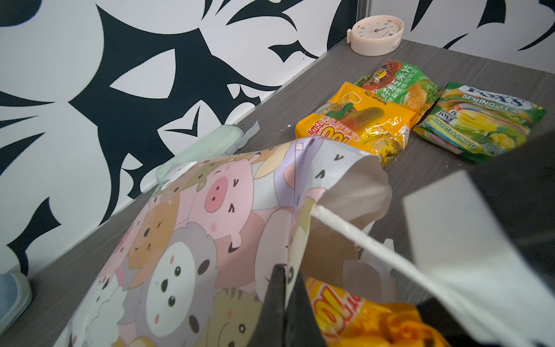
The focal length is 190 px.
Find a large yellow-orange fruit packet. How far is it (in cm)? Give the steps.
Pixel: (367, 122)
Edges: (318, 109), (408, 138)
Apparent size = sqrt((408 - 318)**2 + (138 - 109)**2) = 95 px
Actual size ~ 14.5 cm
Depth = focal length * actual size / apparent size = 190 * 14.5 / 95 = 29.0 cm
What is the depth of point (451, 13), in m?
0.464
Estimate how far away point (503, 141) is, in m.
0.276
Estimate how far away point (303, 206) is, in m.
0.091
